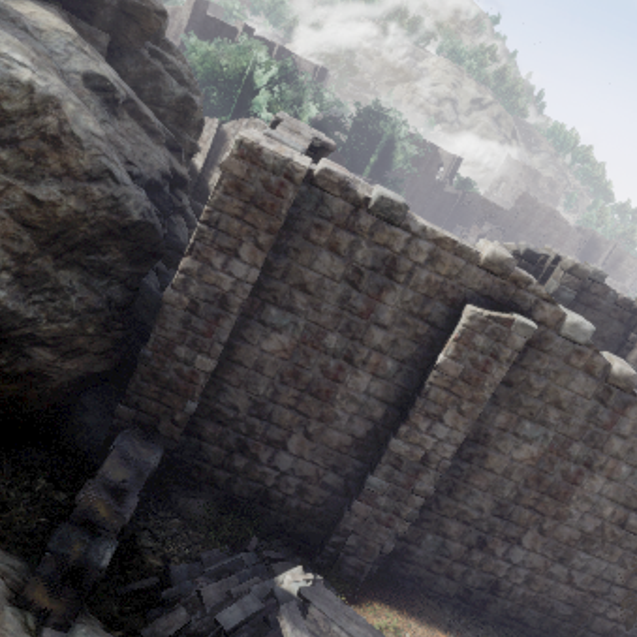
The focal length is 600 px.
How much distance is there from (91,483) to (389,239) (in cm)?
649

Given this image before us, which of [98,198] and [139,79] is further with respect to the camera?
[139,79]

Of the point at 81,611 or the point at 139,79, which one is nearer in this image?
the point at 81,611

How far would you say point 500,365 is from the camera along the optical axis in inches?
443

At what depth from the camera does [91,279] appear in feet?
38.2

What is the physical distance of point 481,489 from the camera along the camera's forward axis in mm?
12748

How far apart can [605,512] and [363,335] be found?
22.6 feet

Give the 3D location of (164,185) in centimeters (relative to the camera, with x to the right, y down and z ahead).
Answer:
(-382, -343, 1572)

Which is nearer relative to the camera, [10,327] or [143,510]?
[10,327]

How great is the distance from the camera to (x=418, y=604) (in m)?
13.4

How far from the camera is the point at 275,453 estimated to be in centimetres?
1267

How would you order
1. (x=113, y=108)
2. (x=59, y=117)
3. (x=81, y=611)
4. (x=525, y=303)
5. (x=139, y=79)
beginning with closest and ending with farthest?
1. (x=81, y=611)
2. (x=59, y=117)
3. (x=525, y=303)
4. (x=113, y=108)
5. (x=139, y=79)

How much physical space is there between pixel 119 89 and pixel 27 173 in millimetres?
5640

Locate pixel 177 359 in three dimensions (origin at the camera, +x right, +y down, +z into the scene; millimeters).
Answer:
(-2558, 747, 11648)

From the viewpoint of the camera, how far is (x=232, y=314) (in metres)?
11.2

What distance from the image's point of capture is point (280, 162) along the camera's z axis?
1015cm

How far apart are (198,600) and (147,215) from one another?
6.89 metres

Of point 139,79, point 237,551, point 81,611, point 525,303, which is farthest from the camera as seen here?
point 139,79

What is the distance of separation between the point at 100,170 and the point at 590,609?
14.2 m

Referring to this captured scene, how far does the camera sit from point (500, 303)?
11209mm

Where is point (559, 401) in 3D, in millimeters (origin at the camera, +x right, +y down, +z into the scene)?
(4966, 1681, 11909)

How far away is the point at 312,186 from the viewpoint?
1061cm

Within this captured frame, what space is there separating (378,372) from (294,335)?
1822 millimetres
